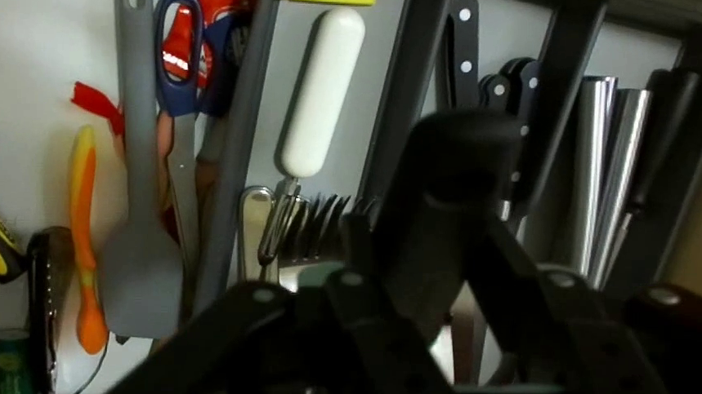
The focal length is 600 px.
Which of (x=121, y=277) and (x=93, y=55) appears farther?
(x=121, y=277)

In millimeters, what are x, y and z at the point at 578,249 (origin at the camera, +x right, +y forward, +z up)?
(165, 452, -38)

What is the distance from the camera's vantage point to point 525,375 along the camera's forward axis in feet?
0.434

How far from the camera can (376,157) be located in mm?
422

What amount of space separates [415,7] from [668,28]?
0.190 meters

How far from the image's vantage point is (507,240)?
5.97 inches

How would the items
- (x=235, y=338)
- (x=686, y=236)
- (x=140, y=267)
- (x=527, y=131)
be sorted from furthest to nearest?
(x=686, y=236) > (x=527, y=131) > (x=140, y=267) > (x=235, y=338)

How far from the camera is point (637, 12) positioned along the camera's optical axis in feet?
1.367

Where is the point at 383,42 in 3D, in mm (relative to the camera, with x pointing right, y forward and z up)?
(21, 402, 103)

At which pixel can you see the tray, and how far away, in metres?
(252,98), 0.369 metres

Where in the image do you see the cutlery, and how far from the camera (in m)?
(590,165), 0.434 m

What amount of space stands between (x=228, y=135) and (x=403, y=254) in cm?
22.3

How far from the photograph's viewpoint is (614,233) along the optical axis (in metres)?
0.473

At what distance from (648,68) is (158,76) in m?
0.349

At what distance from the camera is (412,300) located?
0.554 ft

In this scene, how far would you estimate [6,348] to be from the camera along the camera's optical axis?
40.2 centimetres

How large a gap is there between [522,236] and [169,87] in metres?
0.287

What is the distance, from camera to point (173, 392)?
0.299ft

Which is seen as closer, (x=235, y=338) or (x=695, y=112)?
(x=235, y=338)
